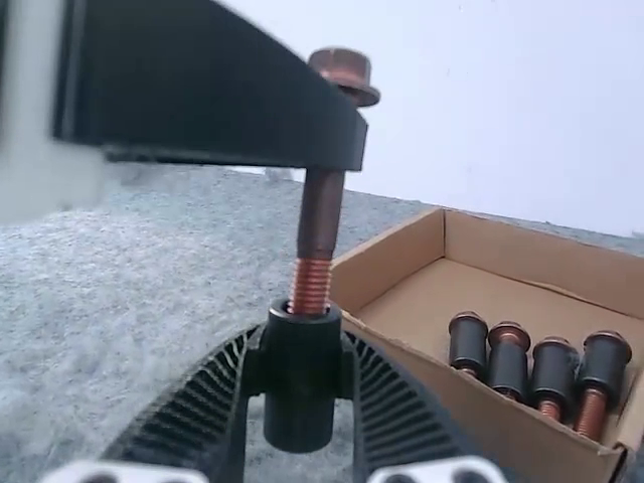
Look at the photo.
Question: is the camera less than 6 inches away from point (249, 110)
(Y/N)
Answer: Y

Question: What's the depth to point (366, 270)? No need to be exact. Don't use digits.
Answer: eleven inches

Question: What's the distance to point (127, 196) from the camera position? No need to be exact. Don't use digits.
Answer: twenty inches

